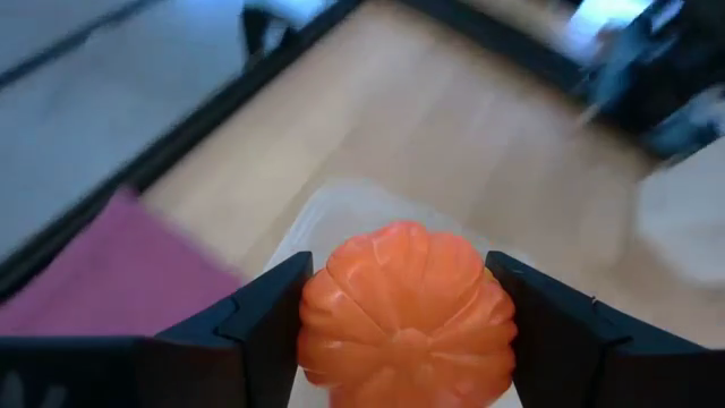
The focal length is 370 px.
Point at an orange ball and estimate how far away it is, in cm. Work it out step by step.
Location: (404, 317)
Edge pixels: (299, 314), (513, 314)
Apparent span = 513 − 299 = 214 px
Real span ≈ 4.9 cm
Distance = focal length × real span ÷ apparent span = 370 × 4.9 ÷ 214 = 8.5 cm
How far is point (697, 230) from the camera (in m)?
0.321
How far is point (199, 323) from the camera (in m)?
0.064
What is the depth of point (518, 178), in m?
0.373
